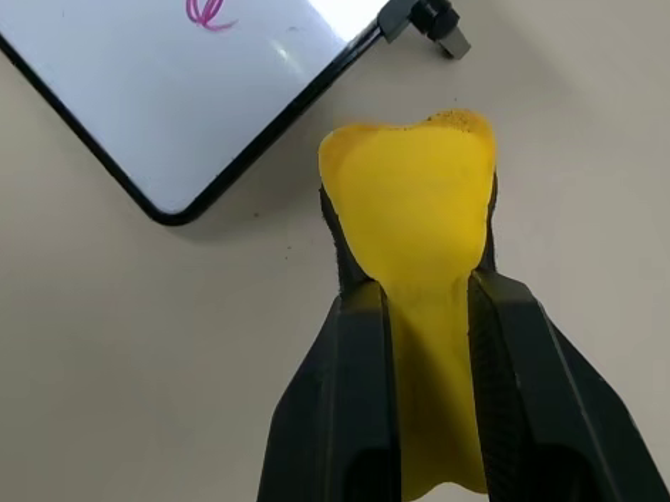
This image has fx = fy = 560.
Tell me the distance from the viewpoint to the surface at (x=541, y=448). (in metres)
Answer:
0.06 metres
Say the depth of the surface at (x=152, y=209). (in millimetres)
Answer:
217 millimetres
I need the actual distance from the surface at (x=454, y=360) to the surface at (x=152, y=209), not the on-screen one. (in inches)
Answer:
6 inches
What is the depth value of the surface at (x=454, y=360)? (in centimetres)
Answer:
9 centimetres
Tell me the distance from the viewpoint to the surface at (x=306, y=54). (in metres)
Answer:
0.20 metres
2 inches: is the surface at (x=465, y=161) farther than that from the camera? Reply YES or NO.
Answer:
YES
